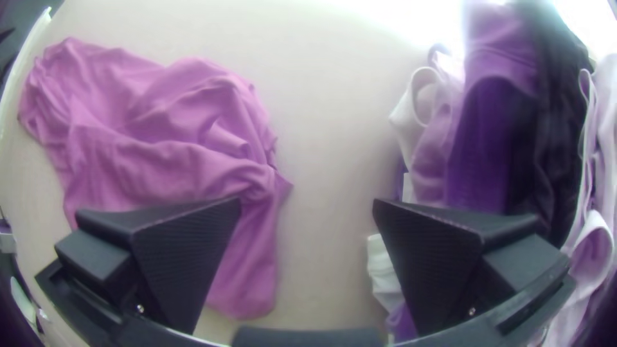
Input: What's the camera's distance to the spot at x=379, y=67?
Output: 225mm
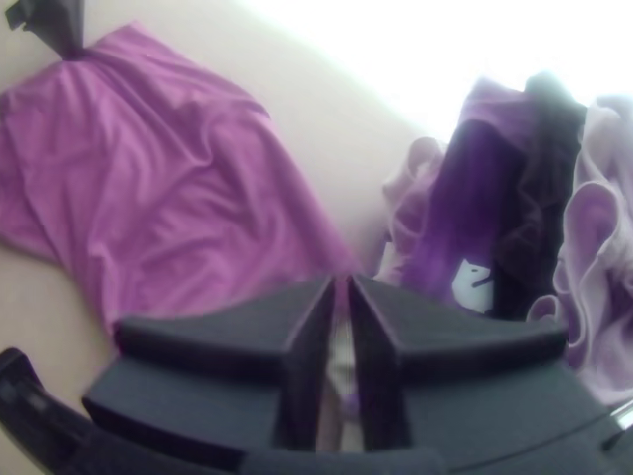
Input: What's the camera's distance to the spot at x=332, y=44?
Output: 351mm
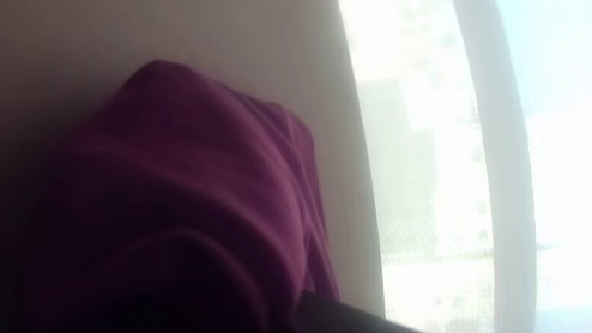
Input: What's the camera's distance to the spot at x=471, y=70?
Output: 445mm
